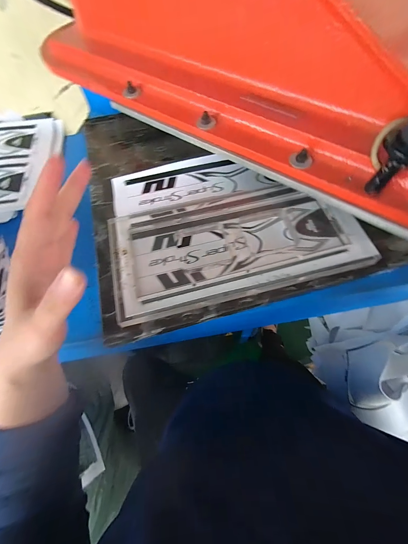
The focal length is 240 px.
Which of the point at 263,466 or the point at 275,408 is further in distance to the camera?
the point at 275,408

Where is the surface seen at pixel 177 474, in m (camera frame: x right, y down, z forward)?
(-0.048, 0.373, 0.444)

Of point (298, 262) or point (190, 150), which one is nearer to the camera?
point (298, 262)

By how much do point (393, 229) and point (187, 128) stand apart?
310 millimetres

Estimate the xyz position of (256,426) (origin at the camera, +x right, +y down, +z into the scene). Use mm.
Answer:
(108, 319, 496)

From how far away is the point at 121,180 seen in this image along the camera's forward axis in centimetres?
39.4

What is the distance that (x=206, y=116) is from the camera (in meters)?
0.346

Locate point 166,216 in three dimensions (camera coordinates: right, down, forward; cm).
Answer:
(-5.4, -8.0, 34.7)

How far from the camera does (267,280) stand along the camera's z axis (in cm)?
28.2

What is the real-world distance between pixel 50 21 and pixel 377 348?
123.5 cm

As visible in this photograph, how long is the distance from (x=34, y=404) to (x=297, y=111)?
45.0 centimetres

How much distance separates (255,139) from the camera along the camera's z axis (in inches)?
13.28

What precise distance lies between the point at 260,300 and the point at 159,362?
624 mm

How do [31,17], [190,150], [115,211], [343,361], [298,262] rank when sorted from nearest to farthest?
[298,262] < [115,211] < [190,150] < [343,361] < [31,17]

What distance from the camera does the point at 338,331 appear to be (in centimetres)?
54.7

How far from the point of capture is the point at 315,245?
1.047 ft

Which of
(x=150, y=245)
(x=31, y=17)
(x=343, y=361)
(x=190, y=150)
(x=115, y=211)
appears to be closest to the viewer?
(x=150, y=245)

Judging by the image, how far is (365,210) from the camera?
0.967 feet

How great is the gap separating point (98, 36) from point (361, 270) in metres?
0.622

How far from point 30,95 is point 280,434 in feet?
4.400

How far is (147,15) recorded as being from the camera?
446 mm

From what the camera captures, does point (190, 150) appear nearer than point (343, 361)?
Yes

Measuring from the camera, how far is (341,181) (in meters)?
0.298
